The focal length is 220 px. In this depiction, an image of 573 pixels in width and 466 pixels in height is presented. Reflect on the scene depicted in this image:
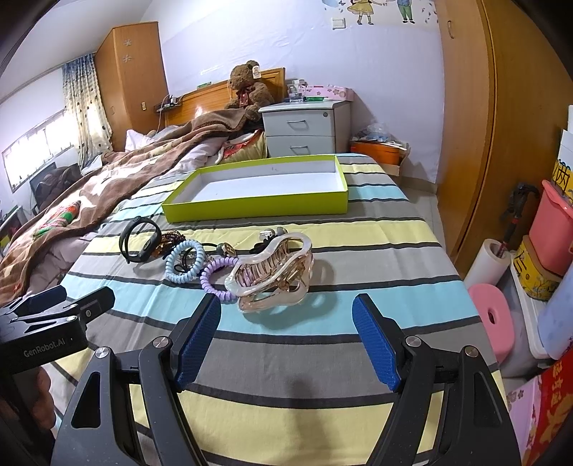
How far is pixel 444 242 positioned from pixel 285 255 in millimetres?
1038

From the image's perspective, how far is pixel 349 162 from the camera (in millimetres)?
429

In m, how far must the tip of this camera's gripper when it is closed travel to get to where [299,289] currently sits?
0.057

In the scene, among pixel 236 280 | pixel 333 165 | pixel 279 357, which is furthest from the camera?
pixel 333 165

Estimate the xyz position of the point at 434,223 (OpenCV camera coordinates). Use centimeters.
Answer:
(82.2, -9.7, 101.4)

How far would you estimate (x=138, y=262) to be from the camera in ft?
0.820

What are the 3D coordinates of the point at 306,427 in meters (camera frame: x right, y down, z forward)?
(0.014, 0.120, 0.103)

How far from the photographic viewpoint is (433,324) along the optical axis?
14.4cm

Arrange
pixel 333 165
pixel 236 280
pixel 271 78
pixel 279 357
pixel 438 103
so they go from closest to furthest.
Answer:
pixel 279 357 < pixel 236 280 < pixel 333 165 < pixel 438 103 < pixel 271 78

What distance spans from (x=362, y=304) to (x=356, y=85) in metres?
1.493

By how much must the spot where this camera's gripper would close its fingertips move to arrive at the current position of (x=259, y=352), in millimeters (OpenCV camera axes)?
(-21, 49, 24)

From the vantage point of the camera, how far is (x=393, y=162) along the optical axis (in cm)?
110.9

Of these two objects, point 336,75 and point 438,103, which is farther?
point 336,75

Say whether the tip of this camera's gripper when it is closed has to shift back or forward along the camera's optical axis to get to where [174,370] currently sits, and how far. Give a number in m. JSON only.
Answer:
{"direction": "back", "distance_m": 0.069}

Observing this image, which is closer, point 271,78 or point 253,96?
point 253,96

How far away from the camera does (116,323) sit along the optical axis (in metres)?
0.176

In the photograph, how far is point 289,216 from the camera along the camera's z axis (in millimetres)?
292

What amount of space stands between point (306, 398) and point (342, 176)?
281 millimetres

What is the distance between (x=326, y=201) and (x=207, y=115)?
4.019ft

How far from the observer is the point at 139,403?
111 mm

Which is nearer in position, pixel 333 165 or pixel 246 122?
pixel 333 165

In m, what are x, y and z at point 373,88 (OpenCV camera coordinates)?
(0.557, -0.959, 1.068)

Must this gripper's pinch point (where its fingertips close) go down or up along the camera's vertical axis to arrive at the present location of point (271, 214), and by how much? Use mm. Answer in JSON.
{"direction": "up", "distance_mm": 72}

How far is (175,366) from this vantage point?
0.062 m

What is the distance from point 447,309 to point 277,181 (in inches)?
12.87

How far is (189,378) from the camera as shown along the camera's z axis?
0.065 meters

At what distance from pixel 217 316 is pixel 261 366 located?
68 millimetres
